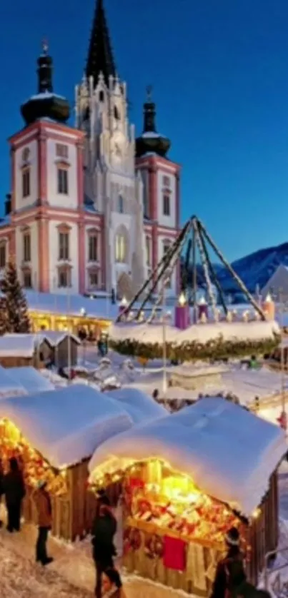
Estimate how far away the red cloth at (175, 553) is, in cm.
638.7
